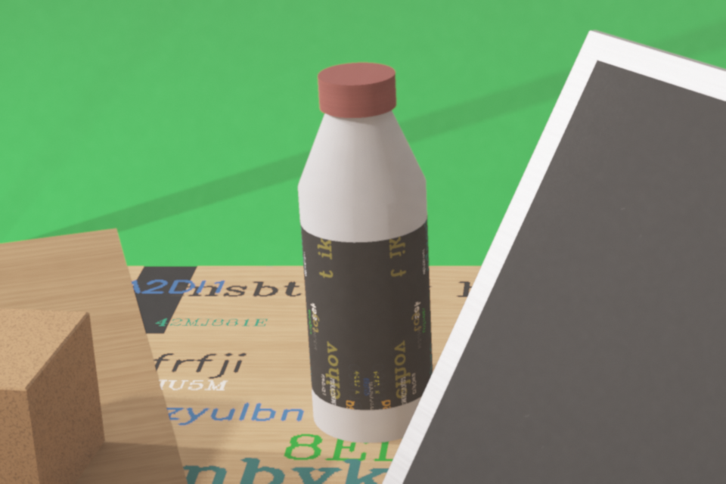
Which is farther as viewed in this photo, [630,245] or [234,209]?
[234,209]

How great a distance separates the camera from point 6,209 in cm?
265.6

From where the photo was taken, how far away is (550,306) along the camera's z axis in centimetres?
51.3

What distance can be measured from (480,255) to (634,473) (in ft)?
6.33

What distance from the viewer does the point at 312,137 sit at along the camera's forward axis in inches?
114.69

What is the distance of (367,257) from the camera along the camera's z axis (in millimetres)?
644

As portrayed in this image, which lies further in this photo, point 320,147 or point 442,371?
point 320,147

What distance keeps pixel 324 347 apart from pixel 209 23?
3047 millimetres

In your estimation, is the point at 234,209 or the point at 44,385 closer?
the point at 44,385

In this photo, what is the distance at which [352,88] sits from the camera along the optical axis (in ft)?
2.06

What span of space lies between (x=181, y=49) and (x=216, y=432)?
2.84m

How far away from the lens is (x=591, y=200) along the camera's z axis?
0.51 metres

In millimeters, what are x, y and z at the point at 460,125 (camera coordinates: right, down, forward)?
(172, -204, 2932)

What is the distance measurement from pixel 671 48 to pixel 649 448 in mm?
2923

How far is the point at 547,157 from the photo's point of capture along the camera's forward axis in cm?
53.4

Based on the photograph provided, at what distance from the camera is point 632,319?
1.598 feet

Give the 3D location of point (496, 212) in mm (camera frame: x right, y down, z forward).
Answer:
(204, -44, 2544)
